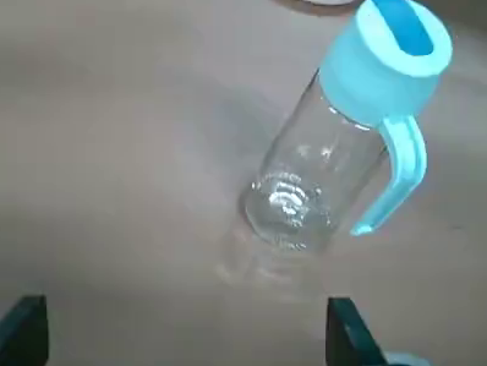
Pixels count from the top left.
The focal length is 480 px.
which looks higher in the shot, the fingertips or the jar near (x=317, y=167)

In the shot, the jar near (x=317, y=167) appears higher than the fingertips.

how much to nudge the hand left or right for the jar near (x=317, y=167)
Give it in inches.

3.0 inches to the right to line up with the jar near (x=317, y=167).

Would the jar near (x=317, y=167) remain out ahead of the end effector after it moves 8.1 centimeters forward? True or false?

true

